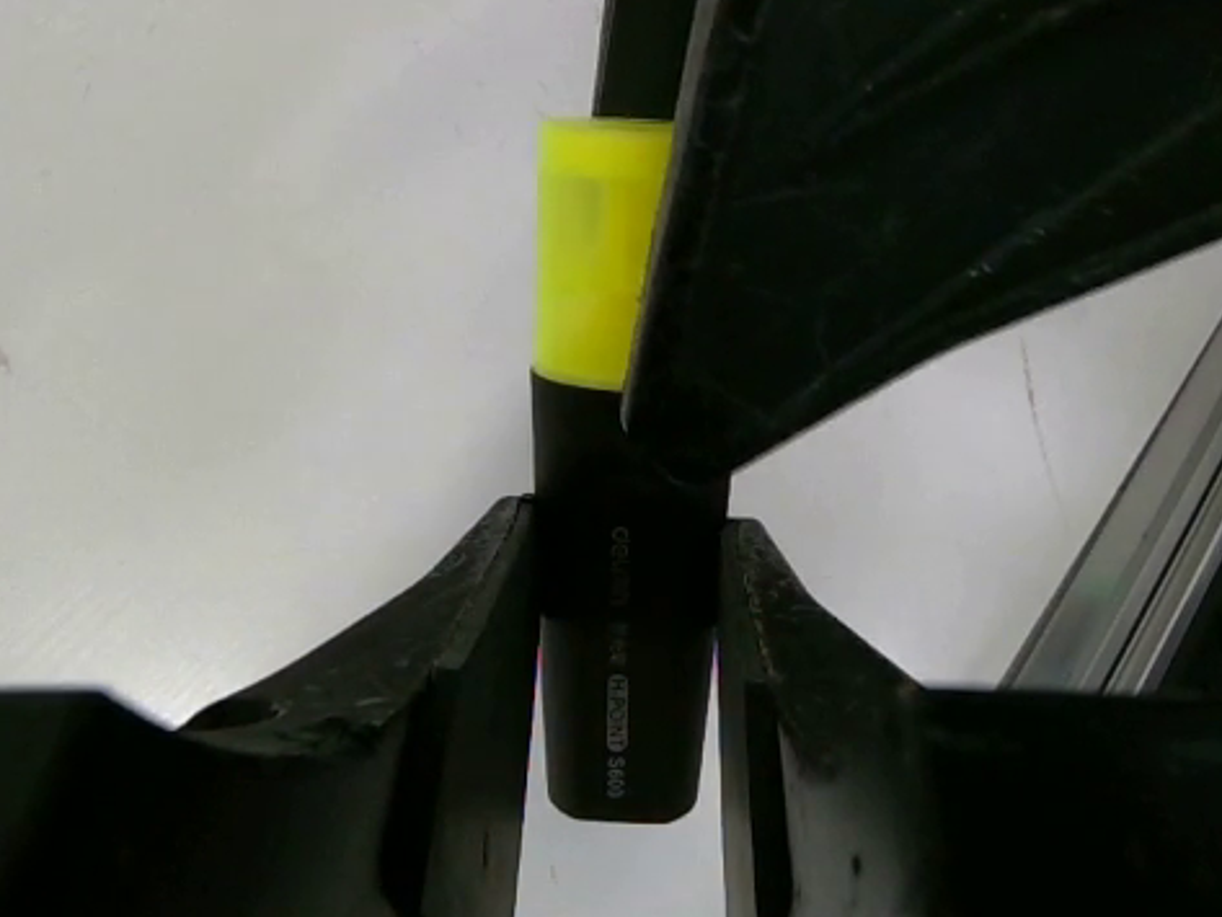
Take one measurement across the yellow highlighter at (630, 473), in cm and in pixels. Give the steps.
True span ≈ 10.4 cm
Edges: (620, 121), (640, 821)
Apparent span = √((640 - 620)² + (821 - 121)²) = 700 px
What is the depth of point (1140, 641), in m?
0.488
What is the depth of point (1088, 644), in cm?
47.9
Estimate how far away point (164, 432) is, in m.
0.365
